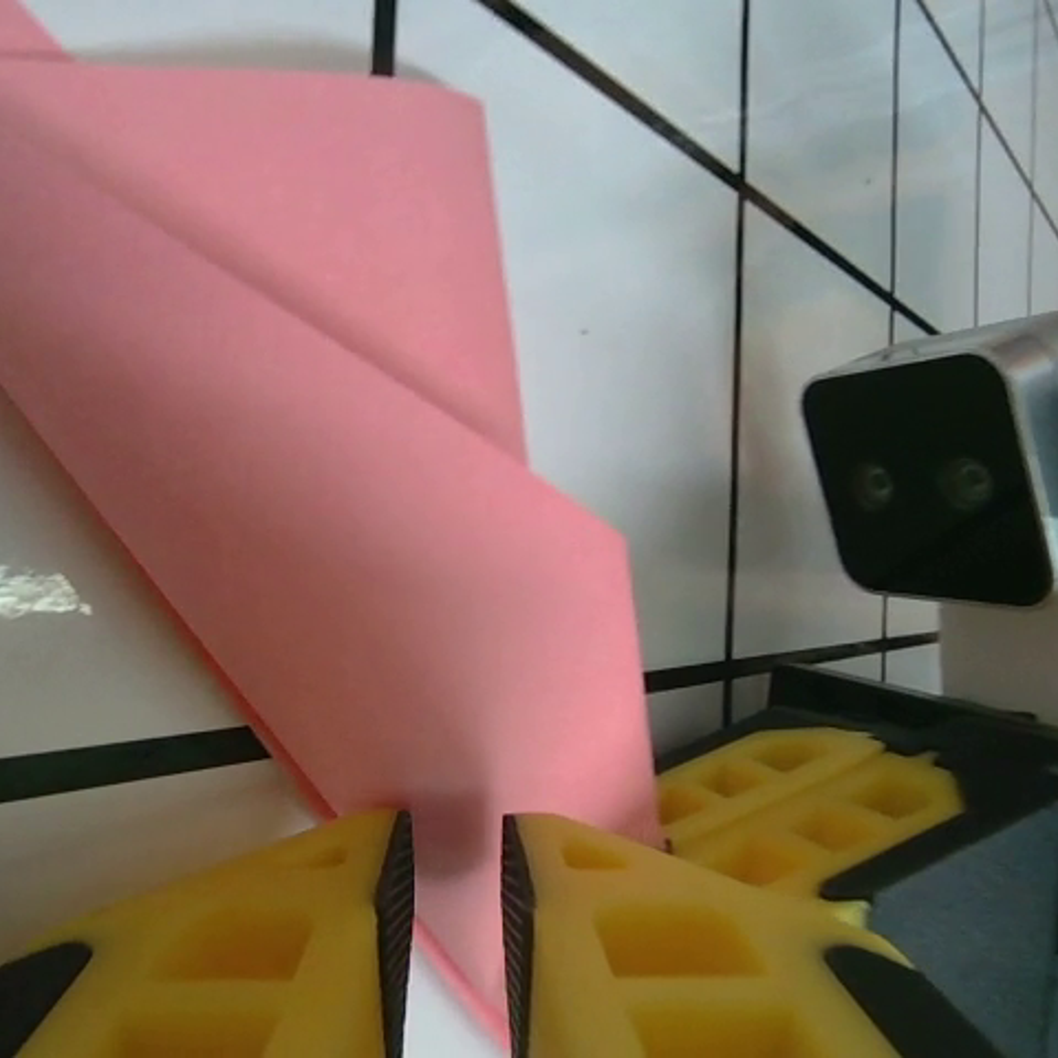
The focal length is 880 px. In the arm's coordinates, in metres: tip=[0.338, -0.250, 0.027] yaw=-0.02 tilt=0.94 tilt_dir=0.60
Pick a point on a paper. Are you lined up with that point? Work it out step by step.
Paper: at (225, 276)
Where the gripper would land if lowered straight down: (384, 829)
Gap right in the image ≈ -0.019 m
Gap up in the image ≈ 0.061 m
Image right, in the arm's axes = (cos(yaw), sin(yaw)) = (cos(-0.02), sin(-0.02)) = (1.000, -0.020)
Image up, in the arm's axes = (-sin(yaw), cos(yaw)) = (0.020, 1.000)
Move = gap right × image right + gap up × image up = -0.019 × (1.000, -0.020) + 0.061 × (0.020, 1.000) = (-0.018, 0.061) m
Target = tip + move = (0.338, -0.250) + (-0.018, 0.061) = (0.320, -0.189) m
Distance to move = √((-0.018)² + 0.061²) = 0.064 m
Lined up (within 0.02 m)? 0.064 ≥ 0.02, so no
